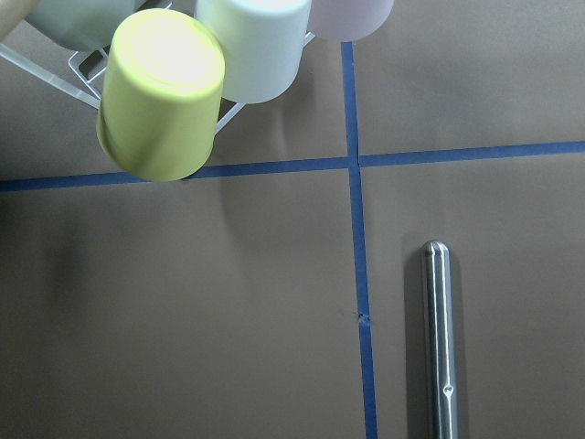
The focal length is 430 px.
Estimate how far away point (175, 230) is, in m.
0.367
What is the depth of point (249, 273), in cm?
36.5
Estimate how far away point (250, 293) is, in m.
0.365
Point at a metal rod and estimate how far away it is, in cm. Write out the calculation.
Position in the image: (435, 251)
Edges: (429, 340), (453, 339)
Size in the image = sqrt((453 - 429)**2 + (340 - 339)**2) = 24 px
True size ~ 1.9 cm
Distance = focal length * true size / size in the image = 430 * 1.9 / 24 = 34.0 cm
